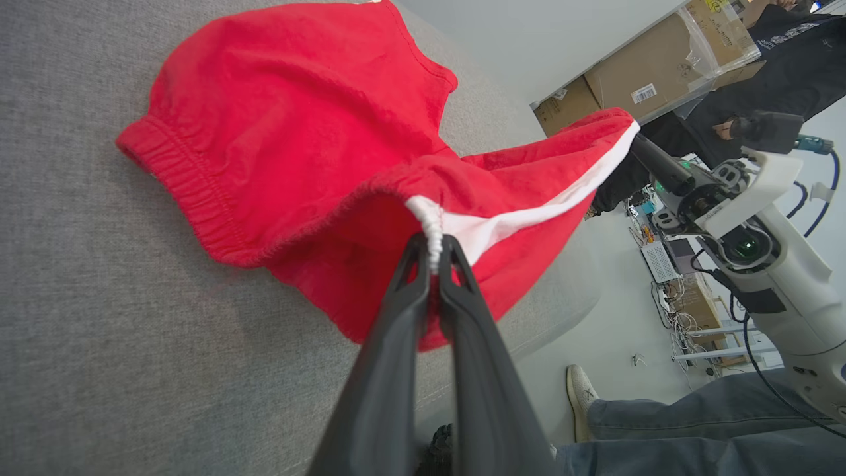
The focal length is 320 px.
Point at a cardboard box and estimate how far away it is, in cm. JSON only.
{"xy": [665, 68], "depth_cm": 99.6}
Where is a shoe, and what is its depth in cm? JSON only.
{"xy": [583, 395], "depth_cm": 93.9}
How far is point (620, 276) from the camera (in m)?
1.882
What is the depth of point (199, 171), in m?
0.139
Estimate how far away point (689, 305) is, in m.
2.426
